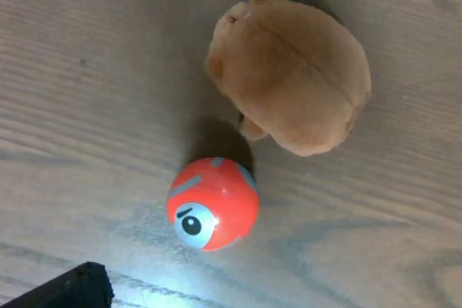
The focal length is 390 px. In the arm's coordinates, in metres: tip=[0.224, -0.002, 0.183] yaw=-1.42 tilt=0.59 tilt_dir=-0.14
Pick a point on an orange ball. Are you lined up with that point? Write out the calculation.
Orange ball: at (212, 206)
Spot straight below the gripper: (241, 227)
Gap right in the picture: about -0.018 m
Gap up in the picture: about 0.012 m
Picture right, in the arm's axes = (cos(yaw), sin(yaw)) = (cos(-1.42), sin(-1.42)) = (0.150, -0.989)
Picture up, in the arm's axes = (-sin(yaw), cos(yaw)) = (0.989, 0.150)
Move = gap right * picture right + gap up * picture up = -0.018 * (0.150, -0.989) + 0.012 * (0.989, 0.150) = (0.009, 0.020) m
Target = tip + move = (0.224, -0.002) + (0.009, 0.020) = (0.233, 0.018) m
Length of the move = sqrt(0.009^2 + 0.020^2) = 0.022 m
Lined up (within 0.02 m)? 0.022 >= 0.02, so no
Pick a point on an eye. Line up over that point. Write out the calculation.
Eye: at (194, 223)
Spot straight below the gripper: (241, 227)
Gap right in the picture: about -0.028 m
Gap up in the picture: about 0.002 m
Picture right, in the arm's axes = (cos(yaw), sin(yaw)) = (cos(-1.42), sin(-1.42)) = (0.150, -0.989)
Picture up, in the arm's axes = (-sin(yaw), cos(yaw)) = (0.989, 0.150)
Move = gap right * picture right + gap up * picture up = -0.028 * (0.150, -0.989) + 0.002 * (0.989, 0.150) = (-0.002, 0.028) m
Target = tip + move = (0.224, -0.002) + (-0.002, 0.028) = (0.222, 0.026) m
Length of the move = sqrt((-0.002)^2 + 0.028^2) = 0.028 m
Lined up before the move (within 0.02 m)? 0.028 >= 0.02, so no
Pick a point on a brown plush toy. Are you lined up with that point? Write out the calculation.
Brown plush toy: at (288, 61)
Spot straight below the gripper: (241, 227)
Gap right in the picture: about 0.022 m
Gap up in the picture: about 0.095 m
Picture right, in the arm's axes = (cos(yaw), sin(yaw)) = (cos(-1.42), sin(-1.42)) = (0.150, -0.989)
Picture up, in the arm's axes = (-sin(yaw), cos(yaw)) = (0.989, 0.150)
Move = gap right * picture right + gap up * picture up = 0.022 * (0.150, -0.989) + 0.095 * (0.989, 0.150) = (0.097, -0.008) m
Target = tip + move = (0.224, -0.002) + (0.097, -0.008) = (0.321, -0.010) m
Length of the move = sqrt(0.097^2 + (-0.008)^2) = 0.097 m
Lined up (within 0.02 m)? 0.097 >= 0.02, so no
